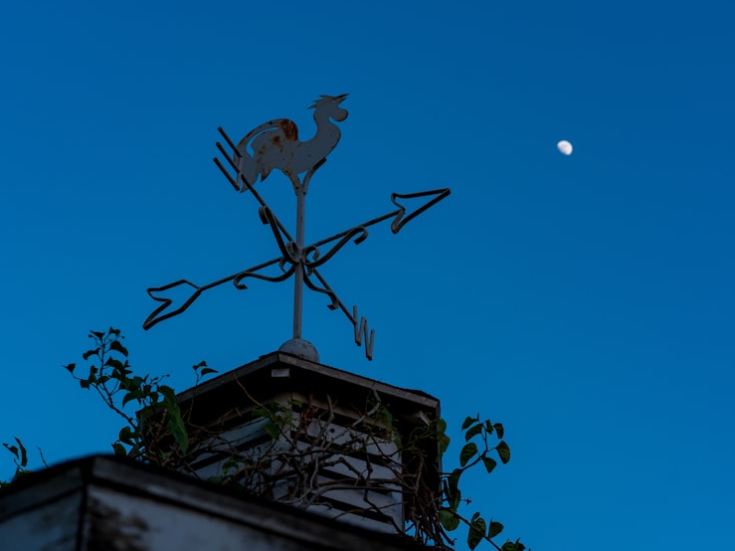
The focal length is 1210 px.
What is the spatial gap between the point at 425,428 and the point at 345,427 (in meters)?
0.43

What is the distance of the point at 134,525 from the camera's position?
2.77 meters

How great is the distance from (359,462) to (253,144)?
2.06 meters

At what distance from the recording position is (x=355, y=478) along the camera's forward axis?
228 inches

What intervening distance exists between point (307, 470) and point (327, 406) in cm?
51

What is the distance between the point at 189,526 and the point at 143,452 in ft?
10.9

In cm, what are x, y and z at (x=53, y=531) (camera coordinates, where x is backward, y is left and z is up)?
(-274, 71, -58)

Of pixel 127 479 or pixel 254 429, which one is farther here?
pixel 254 429

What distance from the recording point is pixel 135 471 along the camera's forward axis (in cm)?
280

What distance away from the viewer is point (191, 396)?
245 inches

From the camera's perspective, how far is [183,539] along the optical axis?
283 cm

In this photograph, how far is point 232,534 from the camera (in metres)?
2.91

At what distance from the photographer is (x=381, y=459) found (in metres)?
6.04

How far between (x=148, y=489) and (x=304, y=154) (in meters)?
4.33

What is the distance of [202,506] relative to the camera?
113 inches

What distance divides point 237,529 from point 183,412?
3.40 meters

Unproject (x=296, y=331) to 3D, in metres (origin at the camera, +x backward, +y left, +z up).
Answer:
(-6.32, 0.37, -0.29)

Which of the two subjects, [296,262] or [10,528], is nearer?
[10,528]

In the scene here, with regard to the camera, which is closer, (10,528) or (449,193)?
(10,528)

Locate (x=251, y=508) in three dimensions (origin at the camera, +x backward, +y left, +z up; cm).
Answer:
(-294, 28, -57)

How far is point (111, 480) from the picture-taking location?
277 centimetres
